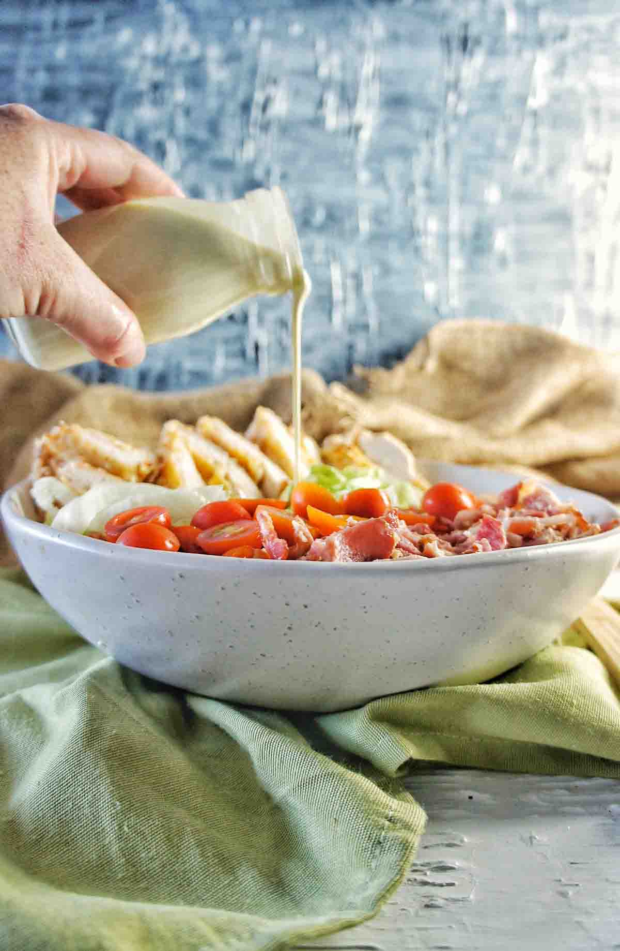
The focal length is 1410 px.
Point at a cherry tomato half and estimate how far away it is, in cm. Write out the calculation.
Location: (136, 519)
Endpoints: (104, 529), (168, 512)
Size in the image = √((168 − 104)² + (529 − 512)²) = 66 px
Real size ≈ 2.8 cm
Depth = focal length × real size / size in the image = 1410 × 2.8 / 66 = 59.8 cm
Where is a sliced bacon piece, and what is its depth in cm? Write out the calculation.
Location: (357, 543)
Endpoints: (307, 555), (397, 534)
Size in the image = √((397 − 307)² + (555 − 534)²) = 92 px
Real size ≈ 3.5 cm
Depth = focal length × real size / size in the image = 1410 × 3.5 / 92 = 53.6 cm
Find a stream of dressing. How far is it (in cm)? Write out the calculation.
Location: (297, 361)
Endpoints: (295, 483), (298, 272)
Size in the image = √((298 − 295)² + (483 − 272)²) = 211 px
Real size ≈ 9.8 cm
Depth = focal length × real size / size in the image = 1410 × 9.8 / 211 = 65.5 cm
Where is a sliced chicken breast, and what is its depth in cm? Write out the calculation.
Location: (245, 454)
Endpoints: (201, 417), (284, 487)
Size in the image = √((284 − 201)² + (487 − 417)²) = 109 px
Real size ≈ 6.0 cm
Depth = focal length × real size / size in the image = 1410 × 6.0 / 109 = 77.6 cm
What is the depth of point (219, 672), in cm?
54.0
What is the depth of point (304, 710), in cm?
55.4
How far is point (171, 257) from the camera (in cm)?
60.5
